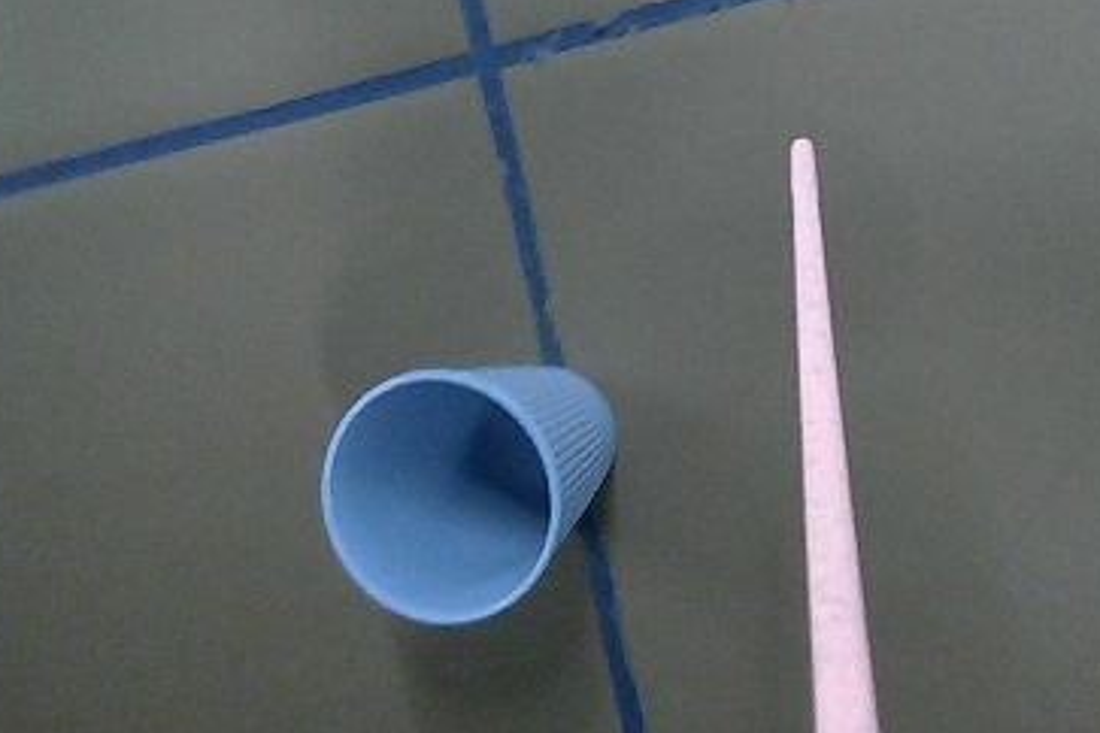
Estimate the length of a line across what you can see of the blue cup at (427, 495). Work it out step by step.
Actual size ≈ 9.1 cm
Edge pixels: (322, 495), (592, 495)
Apparent size = 592 - 322 = 270 px
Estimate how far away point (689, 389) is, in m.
0.554
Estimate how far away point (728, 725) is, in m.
0.551
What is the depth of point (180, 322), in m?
0.599
